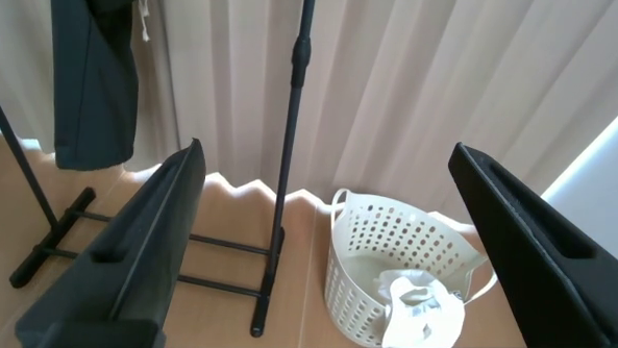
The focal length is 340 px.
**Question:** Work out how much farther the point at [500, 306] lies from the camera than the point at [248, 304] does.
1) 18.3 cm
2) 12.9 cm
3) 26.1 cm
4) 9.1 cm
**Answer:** 1) 18.3 cm

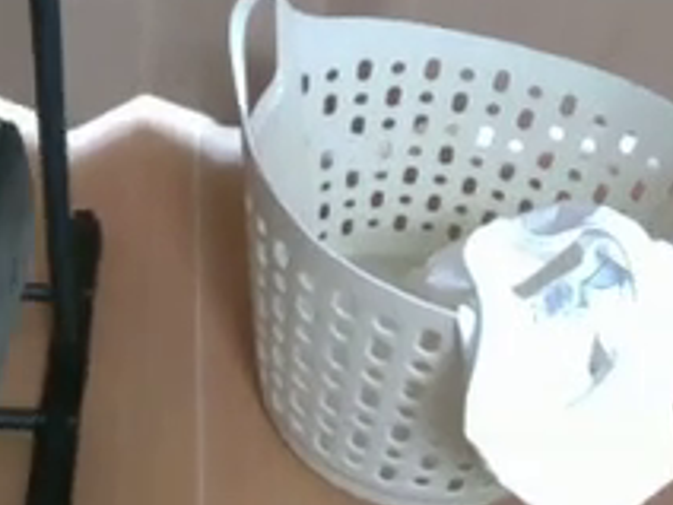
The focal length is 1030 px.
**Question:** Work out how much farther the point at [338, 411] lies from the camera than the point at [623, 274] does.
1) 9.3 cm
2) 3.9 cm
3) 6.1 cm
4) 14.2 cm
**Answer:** 4) 14.2 cm

